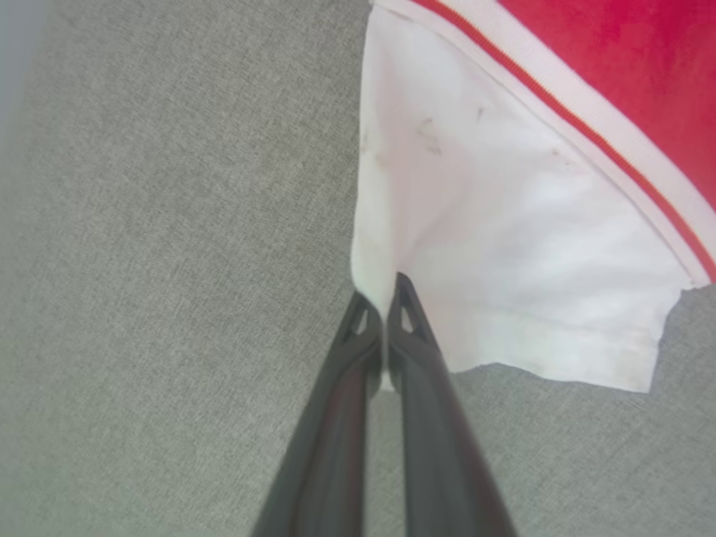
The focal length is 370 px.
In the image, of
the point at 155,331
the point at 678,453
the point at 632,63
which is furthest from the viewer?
the point at 155,331

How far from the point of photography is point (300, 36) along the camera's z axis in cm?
14.5

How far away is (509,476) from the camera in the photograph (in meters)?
0.150

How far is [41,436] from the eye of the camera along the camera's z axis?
22.5 centimetres

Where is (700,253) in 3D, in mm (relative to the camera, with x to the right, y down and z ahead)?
(120, -5, 111)

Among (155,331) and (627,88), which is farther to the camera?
(155,331)

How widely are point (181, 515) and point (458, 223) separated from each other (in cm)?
20.6

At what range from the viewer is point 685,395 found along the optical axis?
0.420ft

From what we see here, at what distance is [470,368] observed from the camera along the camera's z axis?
0.146 metres

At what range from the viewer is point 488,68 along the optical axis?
123 mm

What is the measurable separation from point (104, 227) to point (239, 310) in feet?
0.268

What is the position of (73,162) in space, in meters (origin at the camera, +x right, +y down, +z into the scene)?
(-0.140, -0.052, 0.192)

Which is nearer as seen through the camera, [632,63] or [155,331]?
[632,63]

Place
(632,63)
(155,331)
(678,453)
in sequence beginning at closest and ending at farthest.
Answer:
(632,63)
(678,453)
(155,331)

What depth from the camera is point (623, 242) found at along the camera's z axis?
121mm

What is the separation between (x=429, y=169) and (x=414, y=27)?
5.2cm

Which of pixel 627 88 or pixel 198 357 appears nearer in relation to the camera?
pixel 627 88

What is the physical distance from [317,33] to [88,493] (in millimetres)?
270

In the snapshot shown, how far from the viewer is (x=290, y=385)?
0.555 feet

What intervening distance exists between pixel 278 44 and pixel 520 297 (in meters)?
0.141

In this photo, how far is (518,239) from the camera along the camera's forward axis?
13.2 cm

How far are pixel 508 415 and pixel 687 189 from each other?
0.108 m

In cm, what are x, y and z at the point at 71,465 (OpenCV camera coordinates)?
(-16.0, 11.0, 22.0)
